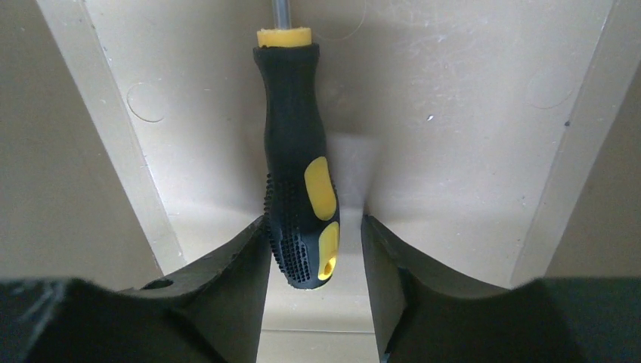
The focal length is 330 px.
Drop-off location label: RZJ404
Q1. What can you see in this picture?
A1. A screwdriver with a dark, yellow-accented handle lies on a pale surface with raised sides, just beyond my gripper fingers.

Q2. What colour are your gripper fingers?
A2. My gripper fingers are black.

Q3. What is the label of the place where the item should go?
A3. The item should go to RZJ404.

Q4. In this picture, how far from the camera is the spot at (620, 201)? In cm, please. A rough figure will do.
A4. The camera sees the spot at (620, 201) at a depth of 11 cm.

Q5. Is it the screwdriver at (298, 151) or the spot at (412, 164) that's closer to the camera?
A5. Of the screwdriver at (298, 151) and the spot at (412, 164), the one in front from the camera's view is the screwdriver at (298, 151).

